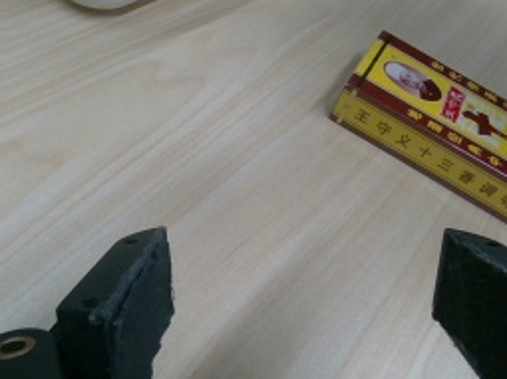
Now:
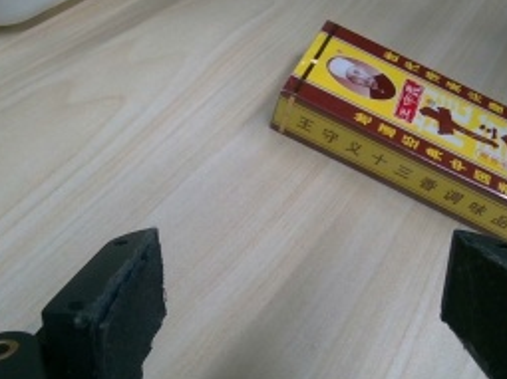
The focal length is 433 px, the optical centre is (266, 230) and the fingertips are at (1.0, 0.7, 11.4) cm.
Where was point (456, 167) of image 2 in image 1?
[493, 163]
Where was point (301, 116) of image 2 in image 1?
[359, 108]
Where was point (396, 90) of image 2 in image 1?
[442, 94]
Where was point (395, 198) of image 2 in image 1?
[435, 189]
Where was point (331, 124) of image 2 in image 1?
[386, 117]
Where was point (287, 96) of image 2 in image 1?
[350, 89]
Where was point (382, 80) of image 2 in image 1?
[430, 85]
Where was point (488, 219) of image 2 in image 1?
out of view
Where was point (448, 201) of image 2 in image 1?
[483, 193]
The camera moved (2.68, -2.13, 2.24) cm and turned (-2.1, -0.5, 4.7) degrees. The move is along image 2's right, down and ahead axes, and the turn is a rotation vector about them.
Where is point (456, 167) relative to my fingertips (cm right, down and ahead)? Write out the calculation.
Same point in image 1: (493, 163)
Lens distortion: small
Corrected for the turn = (493, 163) rotated by (2.1, 0.5, -4.7) degrees = (492, 128)
Parallax in y = 128 − 167 = -39 px
Pixels from centre = 128 − 230 = -102 px
Depth = (focal length × move down − pixels from centre × move ahead) ÷ parallax = (433 × (-2.13) − (-102) × 2.24) ÷ (-39) = (-922.29 − (-228.48)) ÷ (-39) = -693.81 ÷ (-39) = 17.8 cm
Right of the camera = (x − centre x) × depth ÷ focal length = (456 − 266) × 17.8 ÷ 433 = 7.8 cm
Down from the camera = (y − centre y) × depth ÷ focal length = (167 − 230) × 17.8 ÷ 433 = -2.6 cm
Offset = (right, down, depth) − fingertips = (7.8, -2.6, 17.8) − (1.0, 0.7, 11.4) = (6.8, -3.3, 6.4) cm
Would closing now pinch that exact spot? no
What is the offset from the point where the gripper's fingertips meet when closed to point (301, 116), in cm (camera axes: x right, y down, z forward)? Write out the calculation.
Same point in image 1: (359, 108)
Lens distortion: small
Corrected for the turn = (359, 108) rotated by (2.1, 0.5, -4.7) degrees = (353, 83)
Parallax in x = 353 − 301 = 52 px
Pixels from centre = 353 − 266 = 87 px
Depth = (focal length × move right − pixels from centre × move ahead) ÷ parallax = (433 × 2.68 − 87 × 2.24) ÷ 52 = (1160.44 − 194.88) ÷ 52 = 965.56 ÷ 52 = 18.6 cm
Right of the camera = (x − centre x) × depth ÷ focal length = (301 − 266) × 18.6 ÷ 433 = 1.5 cm
Down from the camera = (y − centre y) × depth ÷ focal length = (116 − 230) × 18.6 ÷ 433 = -4.9 cm
Offset = (right, down, depth) − fingertips = (1.5, -4.9, 18.6) − (1.0, 0.7, 11.4) = (0.5, -5.6, 7.2) cm
Would closing now pinch that exact spot? no
